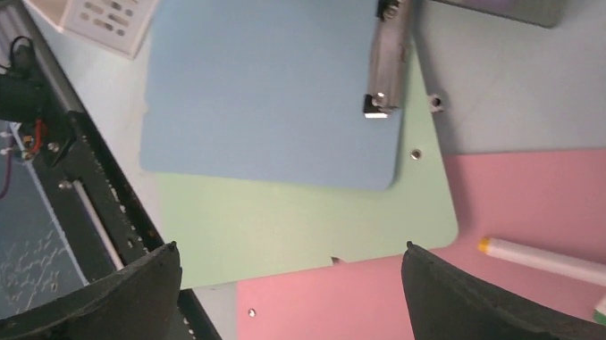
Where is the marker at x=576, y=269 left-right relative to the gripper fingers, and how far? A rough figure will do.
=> Right by 7 inches
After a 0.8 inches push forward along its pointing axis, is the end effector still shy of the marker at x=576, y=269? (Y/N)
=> Y
